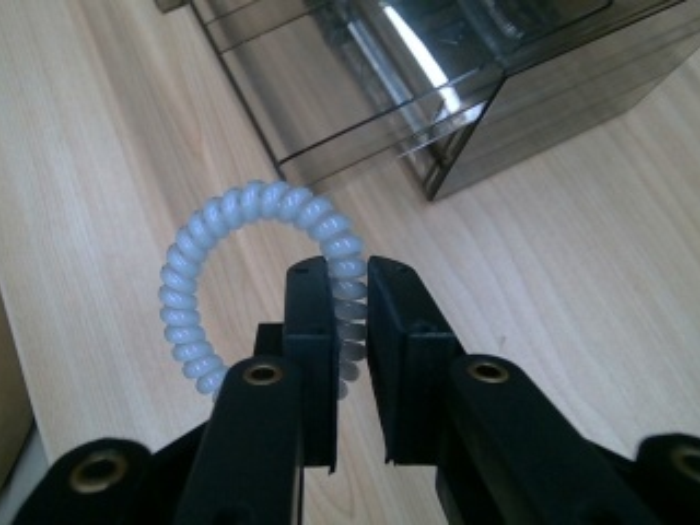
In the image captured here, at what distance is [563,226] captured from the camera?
0.26 meters

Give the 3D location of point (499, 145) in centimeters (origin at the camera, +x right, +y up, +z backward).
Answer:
(6.8, 5.4, -22.4)

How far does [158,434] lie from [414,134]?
0.576ft

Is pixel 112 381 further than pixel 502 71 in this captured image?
Yes

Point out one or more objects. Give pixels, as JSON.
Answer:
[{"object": "pale blue spiral hair tie", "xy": [208, 267]}]

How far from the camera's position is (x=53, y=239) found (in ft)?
0.78

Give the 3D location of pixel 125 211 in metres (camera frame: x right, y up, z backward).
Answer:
(-0.121, 0.028, -0.246)

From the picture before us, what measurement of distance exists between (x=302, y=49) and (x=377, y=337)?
242mm

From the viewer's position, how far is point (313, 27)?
28.6 cm

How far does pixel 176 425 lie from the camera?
218mm

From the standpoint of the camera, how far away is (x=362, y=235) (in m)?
0.25

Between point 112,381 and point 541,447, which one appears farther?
point 112,381

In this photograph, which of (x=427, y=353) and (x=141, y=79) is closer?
(x=427, y=353)

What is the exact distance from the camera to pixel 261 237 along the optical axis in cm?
24.8

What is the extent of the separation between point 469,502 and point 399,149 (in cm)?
14.3

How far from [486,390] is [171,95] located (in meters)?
0.26

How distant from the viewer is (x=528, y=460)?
54 millimetres

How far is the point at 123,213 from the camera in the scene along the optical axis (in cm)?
24.6
